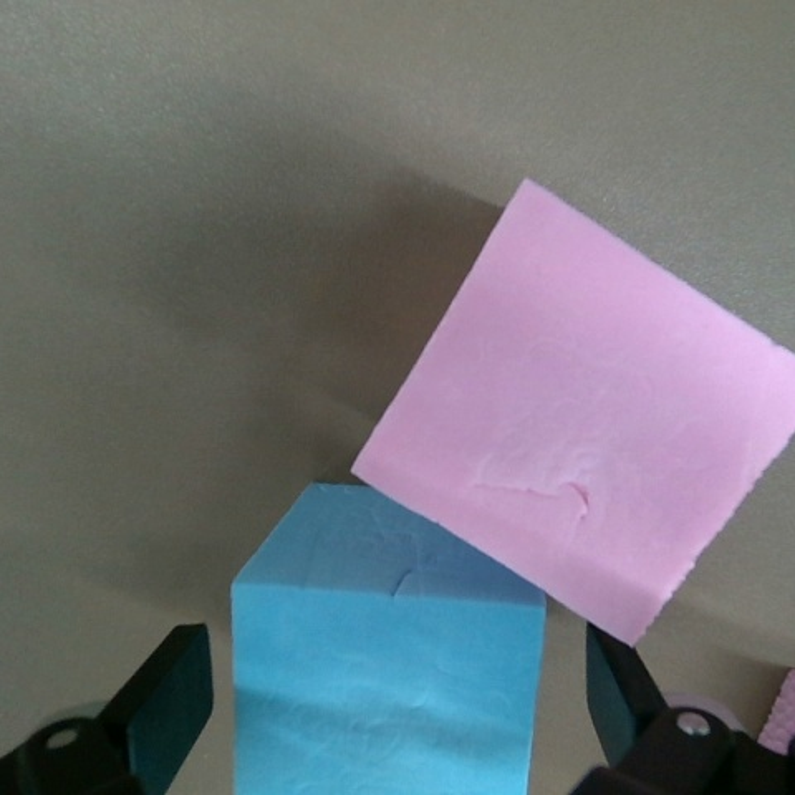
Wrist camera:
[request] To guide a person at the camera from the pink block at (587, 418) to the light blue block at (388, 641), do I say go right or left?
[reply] Left.
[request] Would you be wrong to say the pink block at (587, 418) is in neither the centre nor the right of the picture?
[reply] Yes.
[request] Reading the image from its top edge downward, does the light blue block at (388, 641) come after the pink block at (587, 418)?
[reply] Yes.
